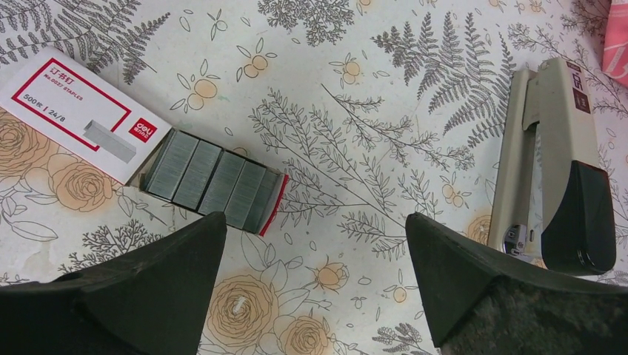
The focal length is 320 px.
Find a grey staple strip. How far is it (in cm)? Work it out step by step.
Pixel: (190, 190)
Endpoints: (184, 205), (210, 144)
Size in the image = sqrt((210 - 184)**2 + (205 - 144)**2) = 66 px
Real size ~ 3.6 cm
Depth = focal length * real size / size in the image = 320 * 3.6 / 66 = 17.5 cm
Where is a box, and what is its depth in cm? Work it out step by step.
Pixel: (55, 95)
Endpoints: (61, 145), (104, 81)
Size in the image = sqrt((104 - 61)**2 + (145 - 81)**2) = 77 px
Real size ~ 3.8 cm
Depth = focal length * real size / size in the image = 320 * 3.8 / 77 = 15.8 cm
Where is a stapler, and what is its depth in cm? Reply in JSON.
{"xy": [548, 103], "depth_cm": 21.3}
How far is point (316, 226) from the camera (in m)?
0.193
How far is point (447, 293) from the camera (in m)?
0.104
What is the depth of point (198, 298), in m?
0.117
